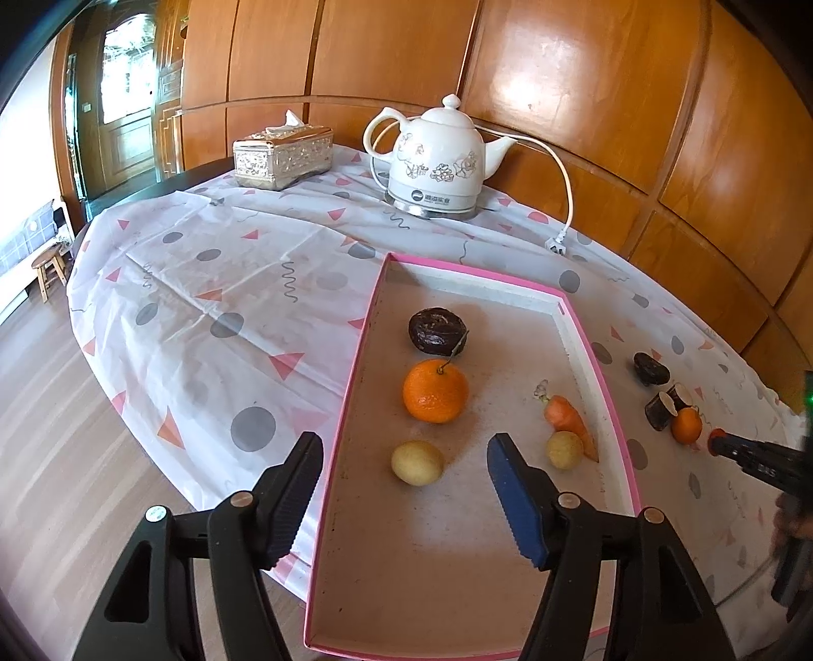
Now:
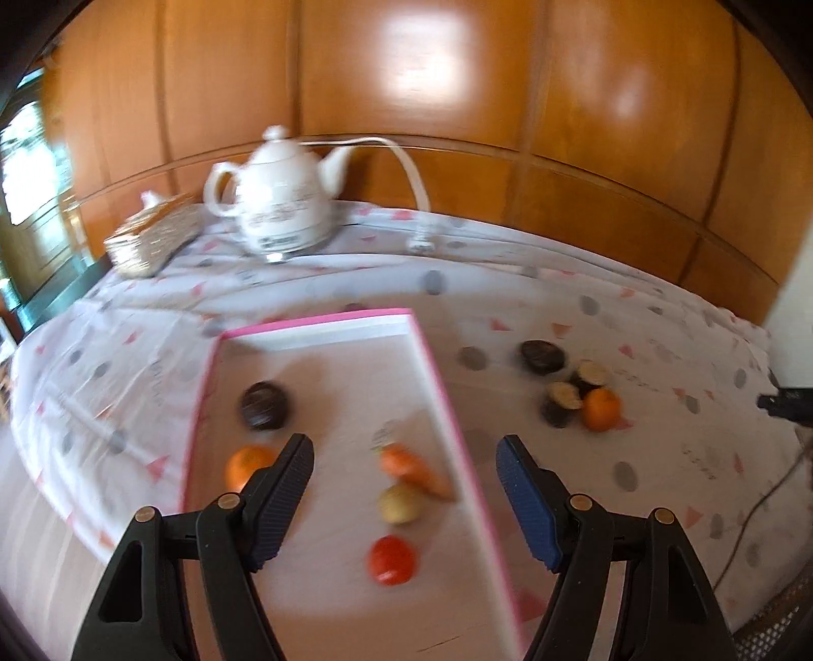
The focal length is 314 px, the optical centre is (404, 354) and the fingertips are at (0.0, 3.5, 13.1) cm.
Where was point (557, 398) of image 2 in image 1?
[663, 403]
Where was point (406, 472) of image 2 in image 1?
[571, 423]
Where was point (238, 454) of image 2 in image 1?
[420, 366]
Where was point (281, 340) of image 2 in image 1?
[443, 281]
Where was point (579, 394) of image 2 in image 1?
[675, 407]
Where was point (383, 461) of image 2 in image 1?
[550, 409]
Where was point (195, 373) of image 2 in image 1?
[341, 285]
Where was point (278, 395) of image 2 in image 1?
[457, 324]
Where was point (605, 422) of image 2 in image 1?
[689, 436]
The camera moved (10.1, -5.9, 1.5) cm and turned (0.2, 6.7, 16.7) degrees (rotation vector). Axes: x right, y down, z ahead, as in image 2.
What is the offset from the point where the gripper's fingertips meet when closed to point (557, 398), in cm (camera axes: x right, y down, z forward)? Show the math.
Same point in image 1: (663, 403)
Lens distortion: too large to triangulate
Depth by eye ≈ 23.8 cm
Right of the camera ≈ 12.8 cm
Down from the camera ≈ 3.7 cm
From the fingertips = (right, down, depth) − fingertips = (12.8, 3.7, 23.8) − (0.0, 3.5, 13.1) = (12.8, 0.2, 10.7) cm
If I closed now, would that point be between the fingertips? no
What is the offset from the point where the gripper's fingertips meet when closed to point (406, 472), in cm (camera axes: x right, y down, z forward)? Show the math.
Same point in image 1: (571, 423)
Lens distortion: too large to triangulate
Depth by eye ≈ 19.3 cm
Right of the camera ≈ 0.2 cm
Down from the camera ≈ 7.7 cm
From the fingertips = (right, down, depth) − fingertips = (0.2, 7.7, 19.3) − (0.0, 3.5, 13.1) = (0.2, 4.2, 6.2) cm
If I closed now, would that point be between the fingertips? no
